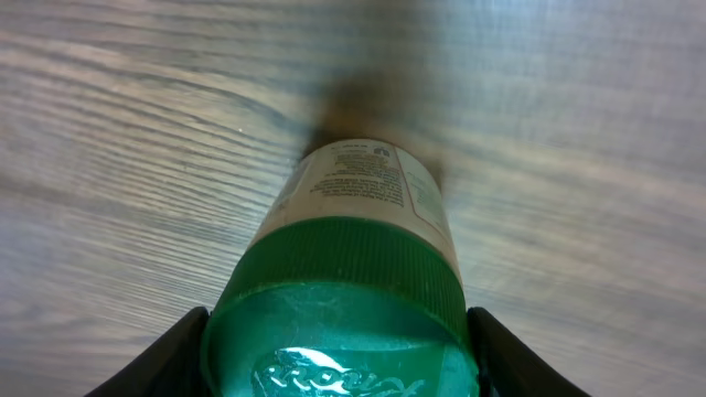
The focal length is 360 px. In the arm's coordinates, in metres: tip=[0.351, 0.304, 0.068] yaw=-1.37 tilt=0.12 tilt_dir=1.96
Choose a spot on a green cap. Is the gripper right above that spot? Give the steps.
Green cap: pixel (337, 323)
Where the gripper would land: (348, 328)
Gap right in the image: about 0.000 m
Gap up in the image: about 0.019 m
Image right, in the arm's axes = (cos(yaw), sin(yaw)) = (cos(-1.37), sin(-1.37)) = (0.199, -0.980)
Image up, in the arm's axes = (-sin(yaw), cos(yaw)) = (0.980, 0.199)
Move = gap right * image right + gap up * image up = 0.000 * (0.199, -0.980) + 0.019 * (0.980, 0.199) = (0.019, 0.004) m
Target = tip + move = (0.351, 0.304) + (0.019, 0.004) = (0.370, 0.308) m
Length of the move = sqrt(0.019^2 + 0.004^2) = 0.019 m
Lined up (within 0.02 m)? 0.019 < 0.02, so yes
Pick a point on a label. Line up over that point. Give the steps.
Label: pixel (361, 180)
Where the gripper would land: (348, 328)
Gap right in the image: about 0.001 m
Gap up in the image: about 0.033 m
Image right, in the arm's axes = (cos(yaw), sin(yaw)) = (cos(-1.37), sin(-1.37)) = (0.199, -0.980)
Image up, in the arm's axes = (-sin(yaw), cos(yaw)) = (0.980, 0.199)
Move = gap right * image right + gap up * image up = 0.001 * (0.199, -0.980) + 0.033 * (0.980, 0.199) = (0.033, 0.006) m
Target = tip + move = (0.351, 0.304) + (0.033, 0.006) = (0.384, 0.310) m
Length of the move = sqrt(0.033^2 + 0.006^2) = 0.034 m
Lined up already (within 0.02 m)? 0.034 >= 0.02, so no
